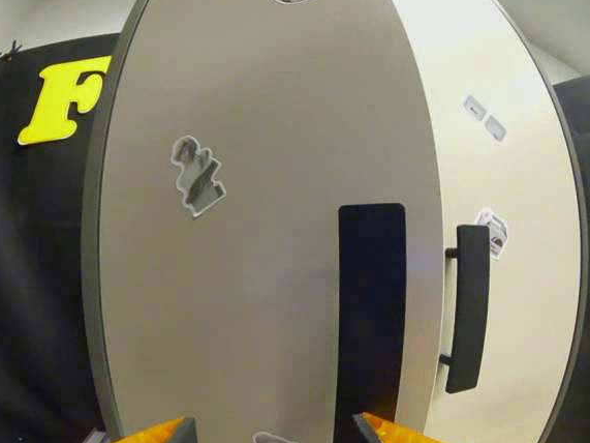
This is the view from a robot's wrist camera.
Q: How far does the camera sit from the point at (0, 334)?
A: 0.523 meters
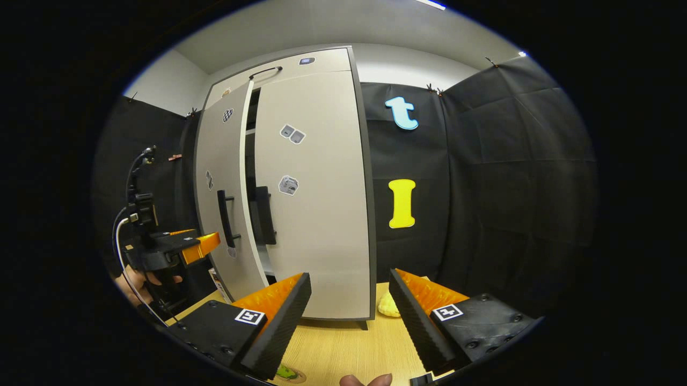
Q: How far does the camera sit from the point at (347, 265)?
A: 0.384 meters
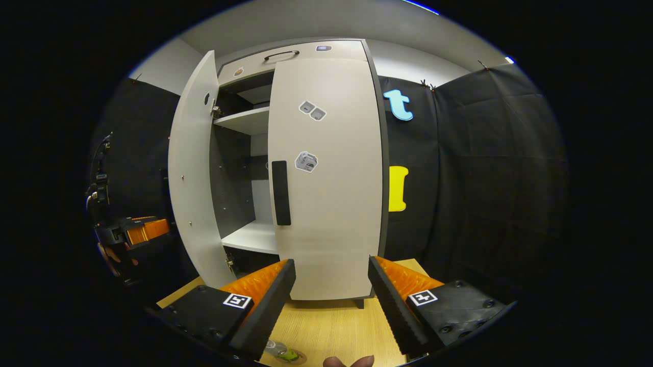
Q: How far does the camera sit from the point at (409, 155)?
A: 0.947 meters
